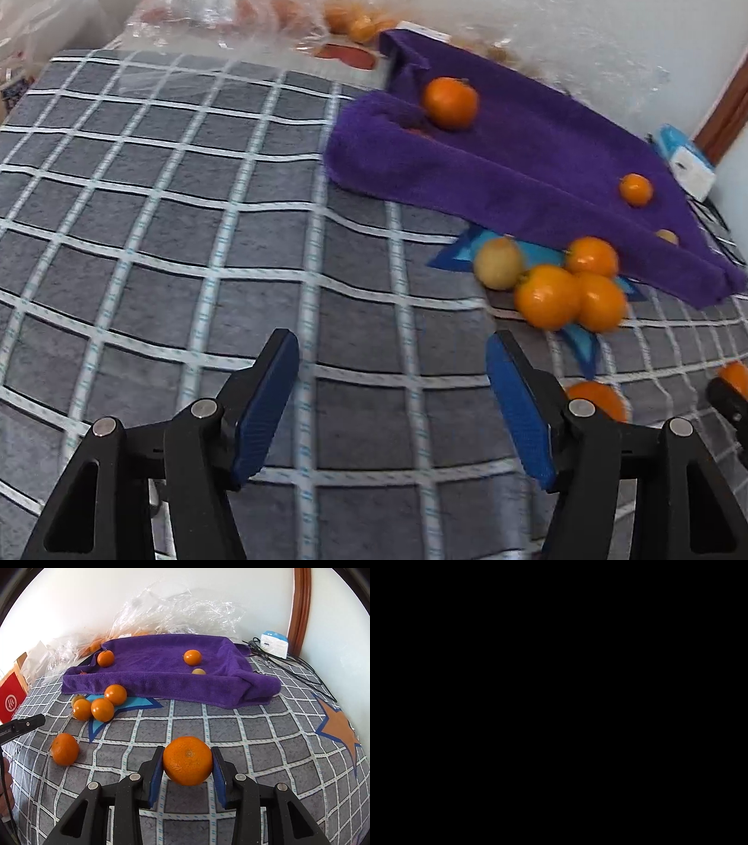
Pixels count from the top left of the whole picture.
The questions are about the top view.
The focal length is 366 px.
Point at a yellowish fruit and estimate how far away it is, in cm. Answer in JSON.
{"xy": [498, 262], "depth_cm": 17.1}
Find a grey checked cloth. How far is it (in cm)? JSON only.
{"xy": [161, 199], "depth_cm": 15.2}
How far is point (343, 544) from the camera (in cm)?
8.5
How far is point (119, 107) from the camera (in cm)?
17.8
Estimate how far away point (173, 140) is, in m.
0.18
